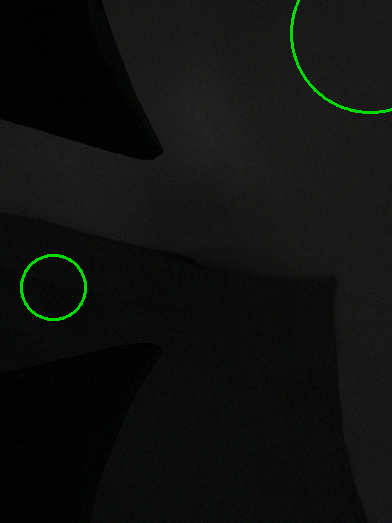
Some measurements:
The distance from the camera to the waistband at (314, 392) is 318 millimetres.
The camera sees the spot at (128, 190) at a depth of 313 millimetres.
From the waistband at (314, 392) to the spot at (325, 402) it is 15 millimetres.
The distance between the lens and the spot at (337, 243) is 298 millimetres.
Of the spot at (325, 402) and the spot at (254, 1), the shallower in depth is the spot at (254, 1).
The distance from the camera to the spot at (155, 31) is 286 millimetres.
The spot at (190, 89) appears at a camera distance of 290 millimetres.
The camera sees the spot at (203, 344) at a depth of 322 millimetres.
